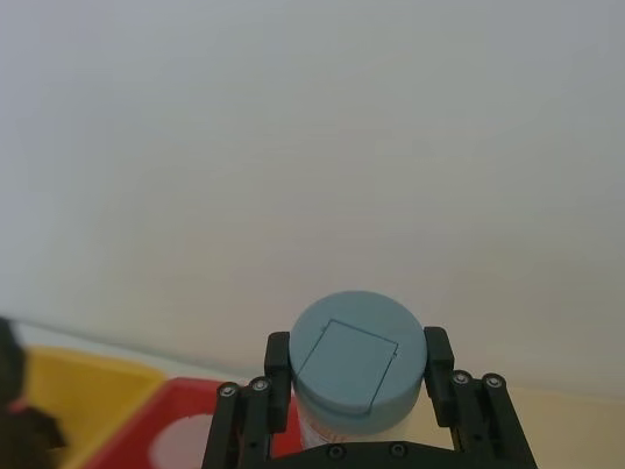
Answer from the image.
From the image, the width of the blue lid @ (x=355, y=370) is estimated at 0.05 m.
